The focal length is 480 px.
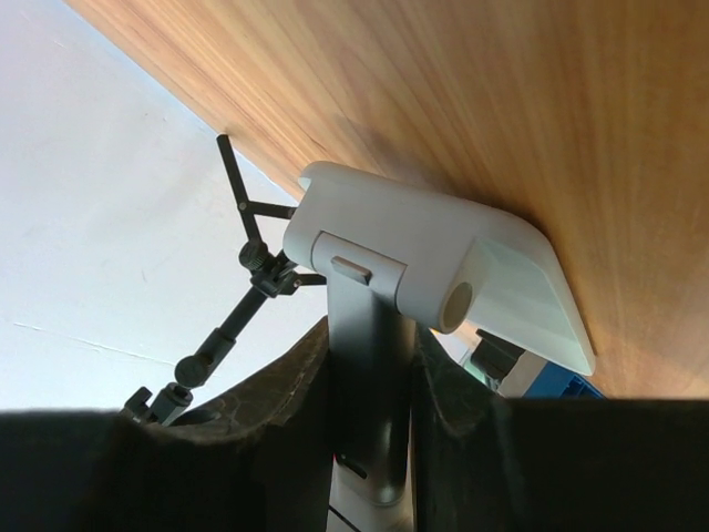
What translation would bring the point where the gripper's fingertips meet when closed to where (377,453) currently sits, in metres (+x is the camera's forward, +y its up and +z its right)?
(-0.039, -0.027, -0.001)

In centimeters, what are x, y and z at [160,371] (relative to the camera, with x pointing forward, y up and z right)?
(54.5, -11.7, -21.4)

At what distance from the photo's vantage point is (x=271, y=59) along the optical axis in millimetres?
113

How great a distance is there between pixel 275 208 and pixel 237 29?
24.9cm

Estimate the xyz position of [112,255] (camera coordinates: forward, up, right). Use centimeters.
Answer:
(44.4, 1.0, -21.6)

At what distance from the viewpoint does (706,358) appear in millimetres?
86

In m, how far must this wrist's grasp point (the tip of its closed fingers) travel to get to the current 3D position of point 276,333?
0.507

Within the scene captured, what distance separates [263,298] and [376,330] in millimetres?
267

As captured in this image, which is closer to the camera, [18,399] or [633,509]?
[633,509]

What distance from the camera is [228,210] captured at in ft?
1.635

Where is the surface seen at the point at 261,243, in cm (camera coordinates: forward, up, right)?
(33.7, 1.6, -6.3)

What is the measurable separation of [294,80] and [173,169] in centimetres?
35.9

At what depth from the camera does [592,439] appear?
31 mm

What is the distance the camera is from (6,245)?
386mm

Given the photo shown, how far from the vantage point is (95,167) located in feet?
1.307

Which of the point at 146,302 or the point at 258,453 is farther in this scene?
the point at 146,302

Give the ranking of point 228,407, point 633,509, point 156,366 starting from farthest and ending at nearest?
point 156,366 → point 228,407 → point 633,509

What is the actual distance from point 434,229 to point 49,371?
0.487m

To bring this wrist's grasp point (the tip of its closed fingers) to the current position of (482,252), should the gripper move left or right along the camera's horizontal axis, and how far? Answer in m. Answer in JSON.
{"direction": "right", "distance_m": 0.018}

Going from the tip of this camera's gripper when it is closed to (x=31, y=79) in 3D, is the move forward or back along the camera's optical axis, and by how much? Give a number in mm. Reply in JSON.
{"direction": "forward", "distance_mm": 194}

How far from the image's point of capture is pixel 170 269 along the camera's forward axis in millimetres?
489

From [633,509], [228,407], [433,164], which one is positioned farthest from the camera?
[433,164]

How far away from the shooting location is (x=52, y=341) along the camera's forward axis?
449 millimetres

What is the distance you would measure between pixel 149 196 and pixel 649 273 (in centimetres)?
43.7

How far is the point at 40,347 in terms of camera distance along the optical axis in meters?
0.444

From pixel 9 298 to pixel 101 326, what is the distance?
0.083m

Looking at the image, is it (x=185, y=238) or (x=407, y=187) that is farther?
(x=185, y=238)
